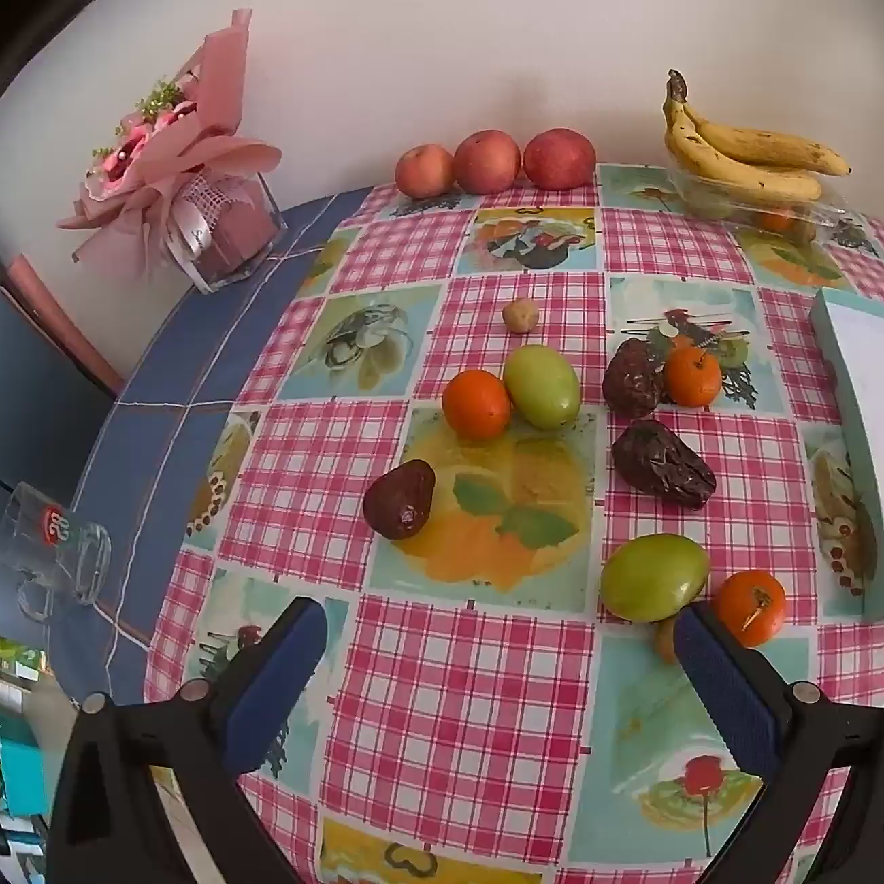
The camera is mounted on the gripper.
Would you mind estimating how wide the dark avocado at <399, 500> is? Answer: I'd say 4 cm.
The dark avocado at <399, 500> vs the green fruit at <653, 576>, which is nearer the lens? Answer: The green fruit.
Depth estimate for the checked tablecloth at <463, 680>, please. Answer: I'd estimate 18 cm.
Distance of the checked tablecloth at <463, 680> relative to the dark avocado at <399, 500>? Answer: ~9 cm
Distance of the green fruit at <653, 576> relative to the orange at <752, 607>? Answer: Around 5 cm, point to point.
